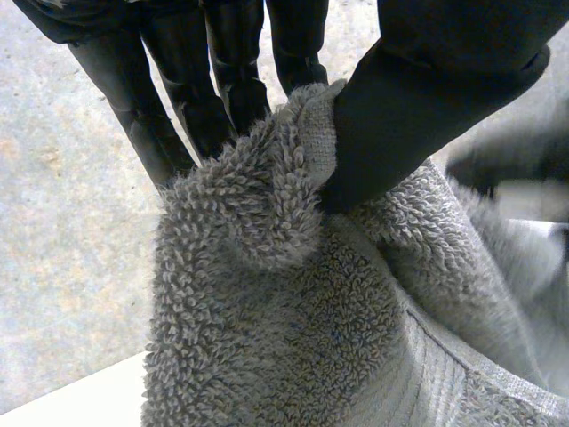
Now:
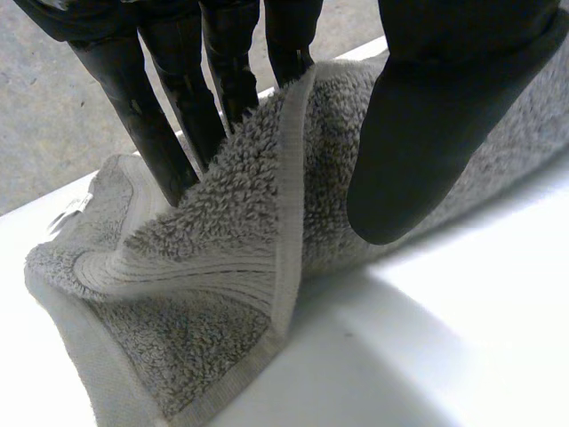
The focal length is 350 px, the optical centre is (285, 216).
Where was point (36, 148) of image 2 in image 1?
[89, 338]
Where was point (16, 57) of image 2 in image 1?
[94, 272]
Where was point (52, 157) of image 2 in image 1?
[99, 345]
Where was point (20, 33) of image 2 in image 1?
[102, 256]
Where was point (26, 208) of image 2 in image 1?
[67, 392]
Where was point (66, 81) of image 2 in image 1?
[124, 288]
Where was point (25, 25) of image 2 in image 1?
[107, 251]
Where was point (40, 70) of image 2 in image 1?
[108, 281]
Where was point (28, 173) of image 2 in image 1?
[77, 358]
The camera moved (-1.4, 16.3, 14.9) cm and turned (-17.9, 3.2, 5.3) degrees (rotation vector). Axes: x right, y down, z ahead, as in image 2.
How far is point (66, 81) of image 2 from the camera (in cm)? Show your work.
In image 1: (124, 288)
Lens distortion: small
With the camera's turn undone = (124, 288) rotated by (17.9, -3.2, -5.3) degrees = (106, 194)
Parallax in y = 194 - 81 = 113 px
Pixels from centre = 194 - 216 = -22 px
Depth = (focal length * move down - pixels from centre * move ahead) / parallax = (350 * 16.3 - (-22) * 14.9) / 113 = (5705 - (-327.8)) / 113 = 6032.8 / 113 = 53.4 cm
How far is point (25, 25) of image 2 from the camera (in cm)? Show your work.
In image 1: (107, 251)
Lens distortion: small
With the camera's turn undone = (107, 251) rotated by (17.9, -3.2, -5.3) degrees = (79, 158)
Parallax in y = 158 - 25 = 133 px
Pixels from centre = 158 - 216 = -58 px
Depth = (focal length * move down - pixels from centre * move ahead) / parallax = (350 * 16.3 - (-58) * 14.9) / 133 = (5705 - (-864.2)) / 133 = 6569.2 / 133 = 49.4 cm
